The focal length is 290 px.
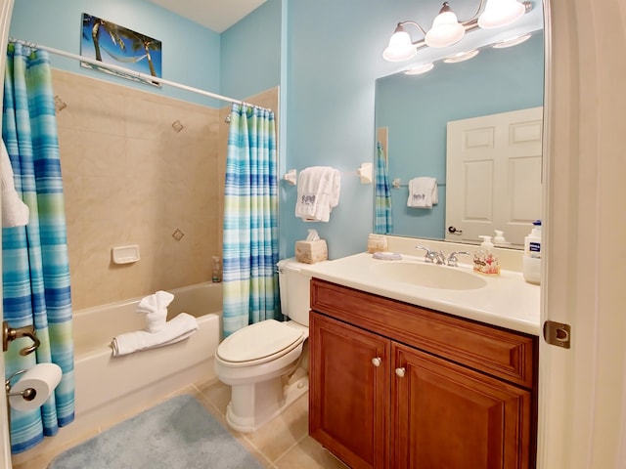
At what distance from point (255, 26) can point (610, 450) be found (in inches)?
112

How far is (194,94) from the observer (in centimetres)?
248

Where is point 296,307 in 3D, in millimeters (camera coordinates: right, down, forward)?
(-103, 464, 1847)

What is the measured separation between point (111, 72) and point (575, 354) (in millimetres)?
2765

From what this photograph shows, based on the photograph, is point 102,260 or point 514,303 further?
point 102,260

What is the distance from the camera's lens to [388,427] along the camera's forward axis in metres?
1.02

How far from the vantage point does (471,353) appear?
82cm

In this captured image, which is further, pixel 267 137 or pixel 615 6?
pixel 267 137

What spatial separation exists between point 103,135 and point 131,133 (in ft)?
0.60

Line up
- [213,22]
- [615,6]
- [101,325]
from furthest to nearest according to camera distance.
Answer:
1. [213,22]
2. [101,325]
3. [615,6]

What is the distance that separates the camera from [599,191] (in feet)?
1.53

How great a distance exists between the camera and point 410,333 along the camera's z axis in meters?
0.95

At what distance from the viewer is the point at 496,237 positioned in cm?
128

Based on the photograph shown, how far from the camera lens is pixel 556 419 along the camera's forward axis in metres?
0.53

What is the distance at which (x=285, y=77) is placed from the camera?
2.12 m

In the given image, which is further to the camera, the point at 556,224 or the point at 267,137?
the point at 267,137

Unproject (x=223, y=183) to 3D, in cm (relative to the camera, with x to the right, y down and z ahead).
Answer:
(-82, -47, 264)

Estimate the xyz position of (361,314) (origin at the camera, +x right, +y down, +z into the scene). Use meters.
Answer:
(0.18, 0.30, 1.08)

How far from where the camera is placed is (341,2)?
177cm

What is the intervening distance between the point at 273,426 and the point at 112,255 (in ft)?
5.32

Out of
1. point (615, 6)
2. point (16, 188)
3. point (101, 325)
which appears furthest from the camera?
point (101, 325)

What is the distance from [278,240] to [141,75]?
4.27ft

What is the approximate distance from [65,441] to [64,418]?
0.16 meters
